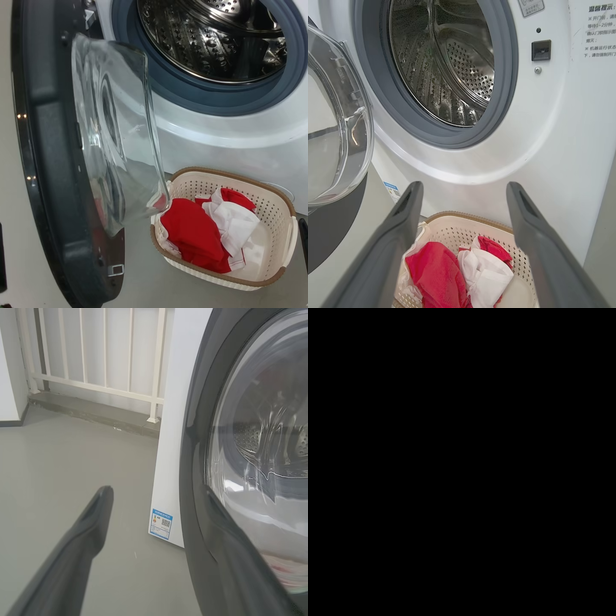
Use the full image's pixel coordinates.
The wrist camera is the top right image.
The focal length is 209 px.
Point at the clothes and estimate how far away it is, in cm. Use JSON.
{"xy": [441, 265], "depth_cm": 42.0}
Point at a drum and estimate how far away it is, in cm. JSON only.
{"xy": [441, 64], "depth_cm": 71.3}
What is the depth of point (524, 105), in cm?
31.7
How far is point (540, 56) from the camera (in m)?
0.27
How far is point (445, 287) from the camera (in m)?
0.38
